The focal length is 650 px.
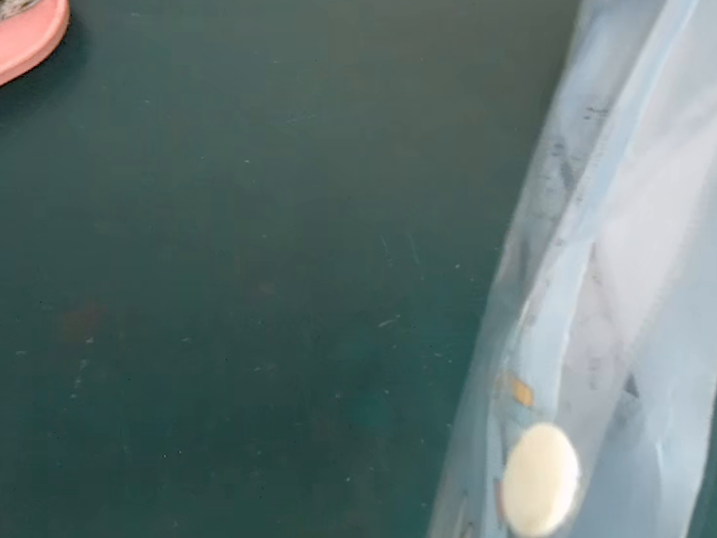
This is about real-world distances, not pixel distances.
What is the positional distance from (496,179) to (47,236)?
17.1 centimetres

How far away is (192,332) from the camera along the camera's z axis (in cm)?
25.5

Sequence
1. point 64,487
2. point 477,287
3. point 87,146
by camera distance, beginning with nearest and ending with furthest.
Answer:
point 64,487 < point 477,287 < point 87,146

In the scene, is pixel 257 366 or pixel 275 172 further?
pixel 275 172

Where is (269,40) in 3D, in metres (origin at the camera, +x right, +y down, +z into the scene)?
(-0.037, -0.096, 0.304)

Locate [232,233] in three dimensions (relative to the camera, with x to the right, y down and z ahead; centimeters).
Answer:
(-4.5, -1.4, 26.8)

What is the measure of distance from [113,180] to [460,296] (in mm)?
140

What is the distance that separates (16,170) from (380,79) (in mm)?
144

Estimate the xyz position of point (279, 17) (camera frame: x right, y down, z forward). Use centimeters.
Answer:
(-3.3, -10.8, 30.8)

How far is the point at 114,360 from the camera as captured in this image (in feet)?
0.825

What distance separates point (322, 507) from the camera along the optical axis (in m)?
0.231

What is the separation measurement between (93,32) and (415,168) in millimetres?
146

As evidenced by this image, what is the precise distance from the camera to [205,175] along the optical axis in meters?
0.278

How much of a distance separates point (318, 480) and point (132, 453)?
0.197 ft

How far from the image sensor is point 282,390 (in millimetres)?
246

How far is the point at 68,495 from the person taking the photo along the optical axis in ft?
0.775

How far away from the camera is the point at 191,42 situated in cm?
30.3

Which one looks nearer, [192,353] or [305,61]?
[192,353]

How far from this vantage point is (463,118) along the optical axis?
288 mm

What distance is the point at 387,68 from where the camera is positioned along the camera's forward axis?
29.8cm

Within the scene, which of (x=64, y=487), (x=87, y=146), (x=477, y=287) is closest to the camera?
(x=64, y=487)

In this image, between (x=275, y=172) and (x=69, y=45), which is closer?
(x=275, y=172)

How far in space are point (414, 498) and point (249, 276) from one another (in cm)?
9.8
